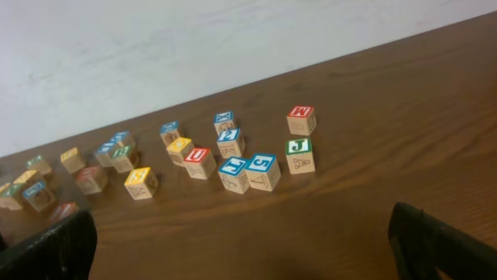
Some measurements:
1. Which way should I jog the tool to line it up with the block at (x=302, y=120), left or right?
Right.
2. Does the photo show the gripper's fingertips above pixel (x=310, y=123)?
No.
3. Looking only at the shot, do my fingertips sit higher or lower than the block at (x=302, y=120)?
Lower.
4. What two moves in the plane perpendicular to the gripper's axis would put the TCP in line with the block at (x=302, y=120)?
Right 3.5 inches and down 3.3 inches.
